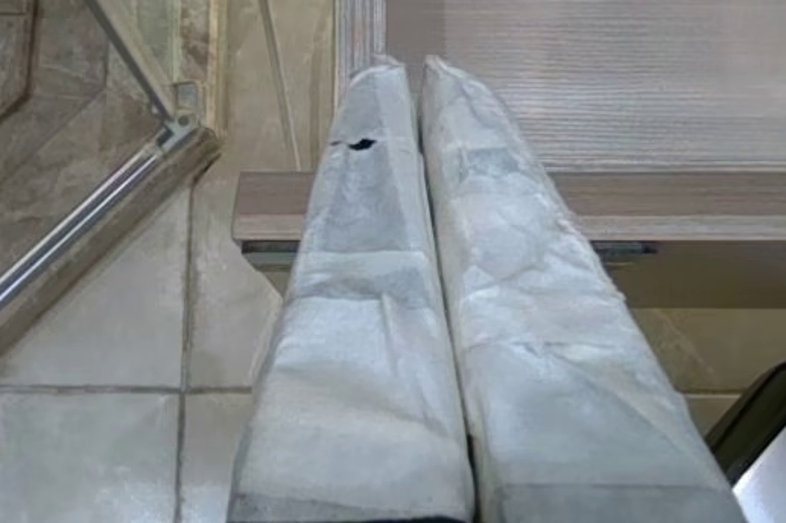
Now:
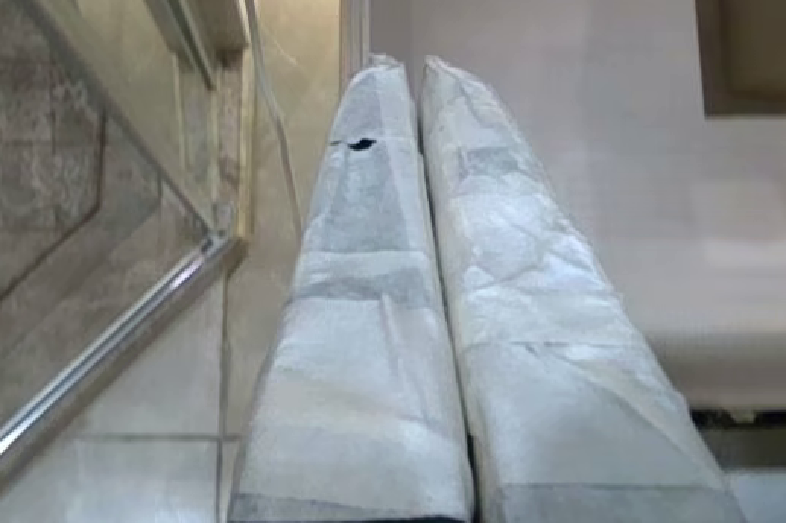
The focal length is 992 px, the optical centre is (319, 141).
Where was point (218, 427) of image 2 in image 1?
[180, 377]
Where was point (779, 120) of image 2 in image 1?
out of view
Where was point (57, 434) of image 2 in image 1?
out of view
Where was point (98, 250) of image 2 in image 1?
[25, 148]
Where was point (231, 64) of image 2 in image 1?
out of view
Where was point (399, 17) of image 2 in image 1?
out of view
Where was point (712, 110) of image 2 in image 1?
out of view
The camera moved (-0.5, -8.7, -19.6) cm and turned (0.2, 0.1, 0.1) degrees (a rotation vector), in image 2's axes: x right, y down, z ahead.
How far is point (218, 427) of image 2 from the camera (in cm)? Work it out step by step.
Same point in image 1: (180, 377)
Lens distortion: small
With the camera's turn undone = (180, 377) rotated by (-0.2, -0.1, -0.1) degrees = (179, 381)
Parallax in y = 381 − 427 = -46 px
Pixels from centre = 381 − 141 = 240 px
Depth = (focal length × move down − pixels from centre × move ahead) ÷ parallax = (992 × (-8.7) − 240 × (-19.6)) ÷ (-46) = (-8630.4 − (-4704)) ÷ (-46) = -3926.4 ÷ (-46) = 85.4 cm
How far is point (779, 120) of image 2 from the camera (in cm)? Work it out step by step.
Same point in image 1: out of view, so can't triangulate
Depth by eye ≈ 64.2 cm
